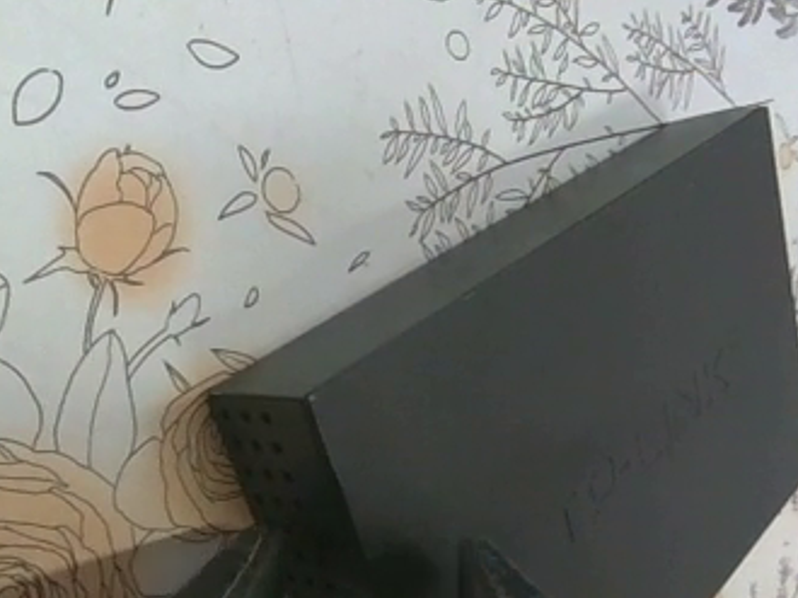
left or right: which way does the fern-print cloth seen at (3, 144) go to reach the dark grey switch box seen at (574, 391)? -> right
Looking from the dark grey switch box seen at (574, 391) in the image, is the fern-print cloth seen at (3, 144) up or down? -> up
